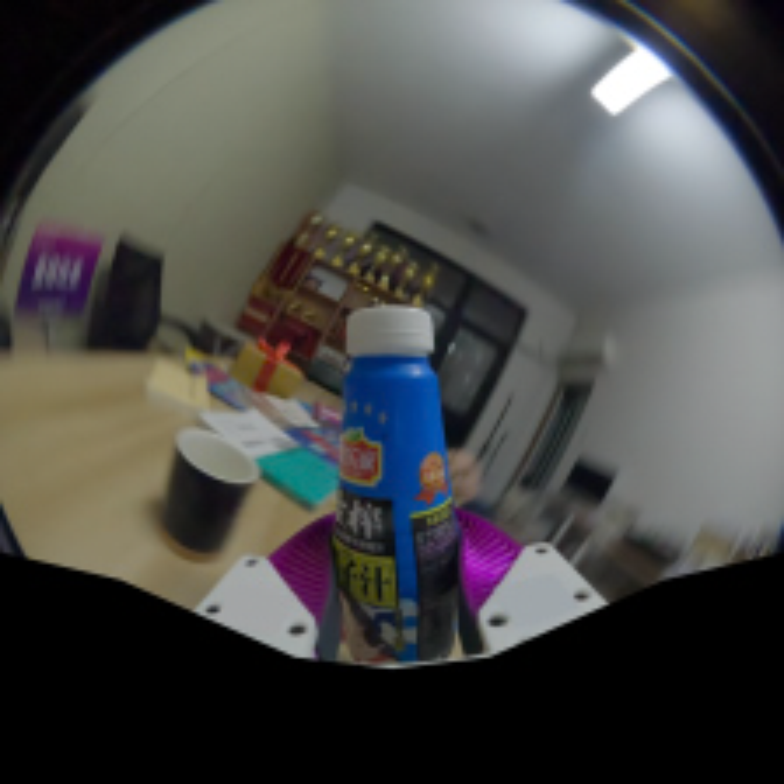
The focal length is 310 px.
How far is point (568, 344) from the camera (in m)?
3.72
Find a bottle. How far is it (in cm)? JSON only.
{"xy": [386, 474], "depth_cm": 9.2}
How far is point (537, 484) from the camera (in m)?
3.41
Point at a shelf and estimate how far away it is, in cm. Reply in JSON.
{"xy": [351, 274], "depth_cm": 328.7}
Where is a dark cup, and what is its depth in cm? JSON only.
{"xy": [208, 491], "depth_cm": 19.1}
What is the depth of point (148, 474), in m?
0.25
